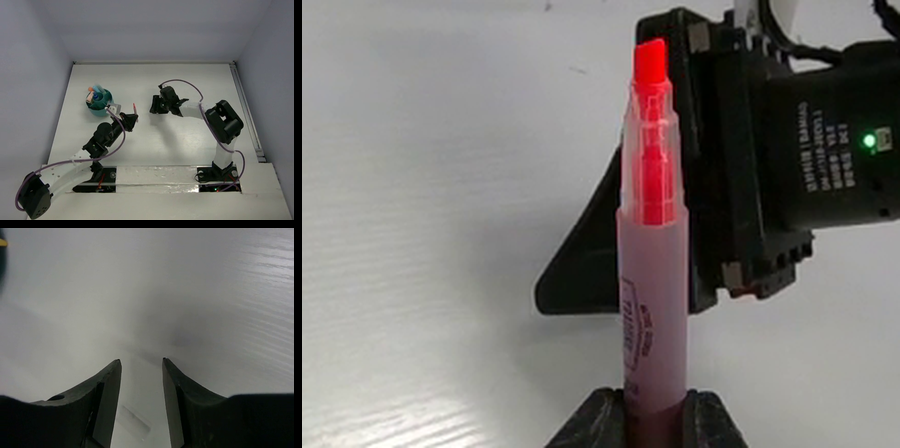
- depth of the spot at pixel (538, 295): 32 centimetres
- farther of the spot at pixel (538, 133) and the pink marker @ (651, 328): the spot at pixel (538, 133)
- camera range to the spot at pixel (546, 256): 38 centimetres
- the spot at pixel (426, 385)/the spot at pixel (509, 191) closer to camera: the spot at pixel (426, 385)
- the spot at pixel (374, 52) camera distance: 42 centimetres
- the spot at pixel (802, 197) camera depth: 27 centimetres
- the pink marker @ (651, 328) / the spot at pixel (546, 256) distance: 25 centimetres
